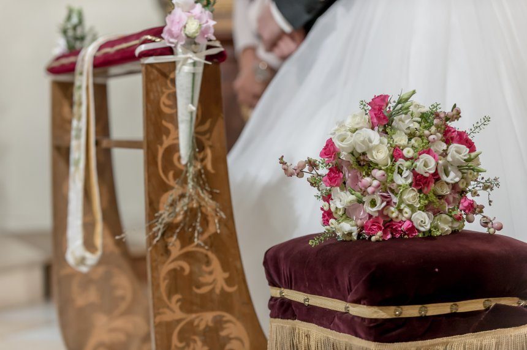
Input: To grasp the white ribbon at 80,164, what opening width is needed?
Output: 5 cm
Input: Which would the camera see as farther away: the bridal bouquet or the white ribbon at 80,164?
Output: The white ribbon
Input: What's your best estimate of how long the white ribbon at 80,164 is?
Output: 46 cm
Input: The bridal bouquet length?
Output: 33 cm
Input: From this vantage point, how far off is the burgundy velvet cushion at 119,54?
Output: 202 cm
